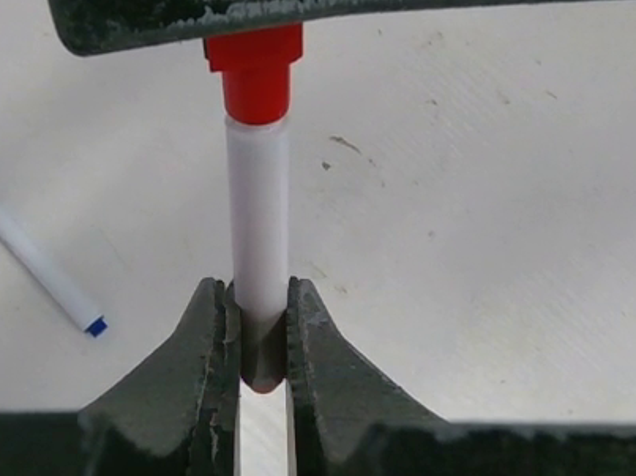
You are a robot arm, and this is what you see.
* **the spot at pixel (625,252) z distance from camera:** 366mm.
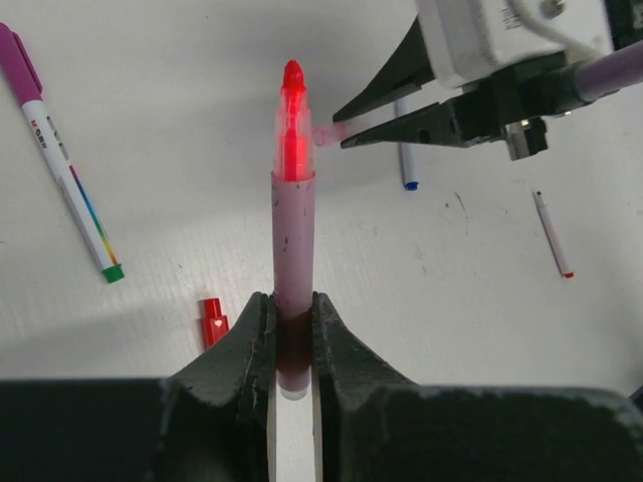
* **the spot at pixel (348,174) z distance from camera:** 313mm.
